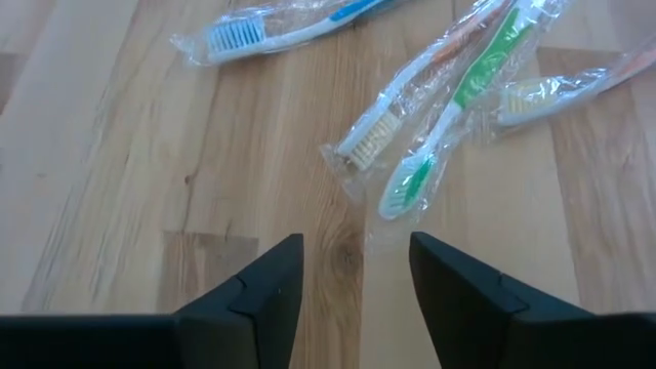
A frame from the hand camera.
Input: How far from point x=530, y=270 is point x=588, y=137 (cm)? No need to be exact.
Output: Around 8 centimetres, point to point.
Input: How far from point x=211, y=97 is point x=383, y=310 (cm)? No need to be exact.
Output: Around 13 centimetres, point to point.
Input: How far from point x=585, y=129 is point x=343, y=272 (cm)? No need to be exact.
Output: Around 14 centimetres, point to point.
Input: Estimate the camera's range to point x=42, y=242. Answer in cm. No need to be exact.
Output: Around 14 centimetres.
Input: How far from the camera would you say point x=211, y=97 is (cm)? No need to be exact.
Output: I'd say 16 centimetres.
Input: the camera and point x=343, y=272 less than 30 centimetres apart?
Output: yes
